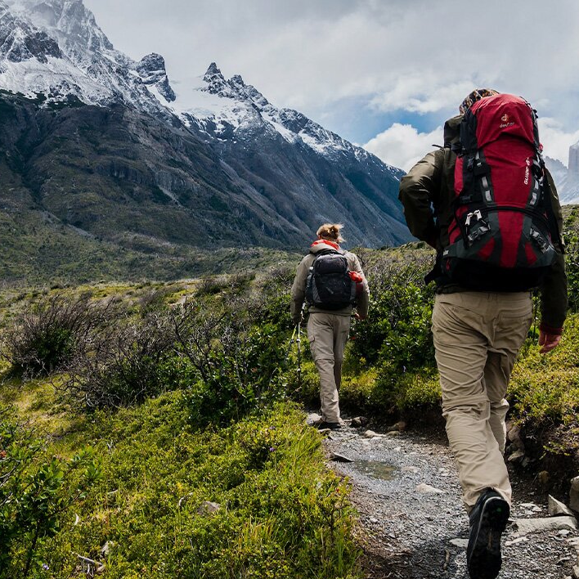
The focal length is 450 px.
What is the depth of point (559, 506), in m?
3.151
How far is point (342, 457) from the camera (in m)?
4.559
